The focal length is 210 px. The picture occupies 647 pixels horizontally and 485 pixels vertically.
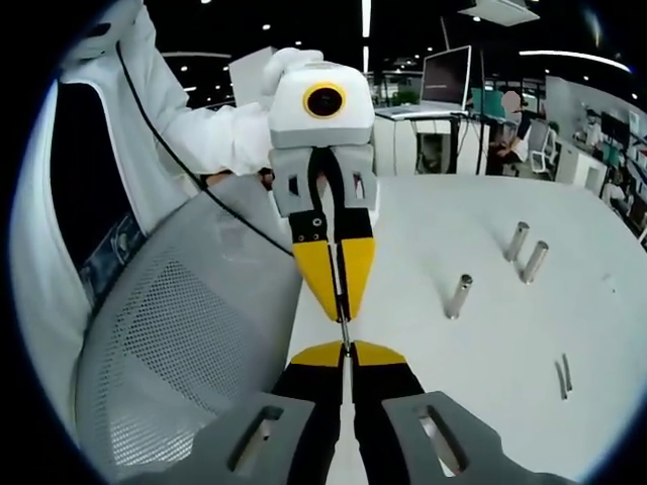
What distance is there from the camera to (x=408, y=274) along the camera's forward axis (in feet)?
0.909

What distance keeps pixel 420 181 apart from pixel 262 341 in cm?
49.2

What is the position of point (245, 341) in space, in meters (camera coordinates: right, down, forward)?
(-0.107, 0.108, 0.218)

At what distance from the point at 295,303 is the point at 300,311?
4.3 centimetres

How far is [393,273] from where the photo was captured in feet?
0.927

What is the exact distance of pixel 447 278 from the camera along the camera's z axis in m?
0.259

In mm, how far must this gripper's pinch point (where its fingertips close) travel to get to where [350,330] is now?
106

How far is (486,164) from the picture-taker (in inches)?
65.79

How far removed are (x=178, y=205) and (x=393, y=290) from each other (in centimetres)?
28.1

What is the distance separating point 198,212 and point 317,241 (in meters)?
0.182

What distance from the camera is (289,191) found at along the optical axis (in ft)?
0.448

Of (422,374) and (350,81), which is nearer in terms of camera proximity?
(350,81)

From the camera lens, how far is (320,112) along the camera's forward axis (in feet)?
0.394

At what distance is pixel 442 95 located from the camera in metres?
0.552

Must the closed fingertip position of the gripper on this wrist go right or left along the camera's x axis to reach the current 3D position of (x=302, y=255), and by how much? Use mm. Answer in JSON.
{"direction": "left", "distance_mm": 23}

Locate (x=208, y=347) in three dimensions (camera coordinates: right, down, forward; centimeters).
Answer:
(-13.4, 10.3, 17.8)

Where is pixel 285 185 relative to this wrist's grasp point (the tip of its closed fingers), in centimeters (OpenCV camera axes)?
(-3.9, -10.4, 1.3)

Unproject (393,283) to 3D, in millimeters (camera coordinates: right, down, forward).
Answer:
(74, 45, 270)

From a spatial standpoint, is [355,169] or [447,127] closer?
[355,169]

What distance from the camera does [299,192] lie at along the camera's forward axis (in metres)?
0.136

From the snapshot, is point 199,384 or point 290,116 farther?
point 199,384

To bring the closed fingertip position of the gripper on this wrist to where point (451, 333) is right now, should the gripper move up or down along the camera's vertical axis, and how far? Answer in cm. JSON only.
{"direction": "down", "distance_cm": 3.2}

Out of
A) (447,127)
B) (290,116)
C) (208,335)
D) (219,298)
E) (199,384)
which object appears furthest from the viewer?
(447,127)

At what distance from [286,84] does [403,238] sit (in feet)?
0.935

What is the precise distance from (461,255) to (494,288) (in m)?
0.077

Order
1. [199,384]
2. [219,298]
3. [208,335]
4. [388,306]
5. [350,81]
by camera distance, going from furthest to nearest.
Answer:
[388,306] → [219,298] → [208,335] → [199,384] → [350,81]

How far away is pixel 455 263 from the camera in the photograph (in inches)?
10.88
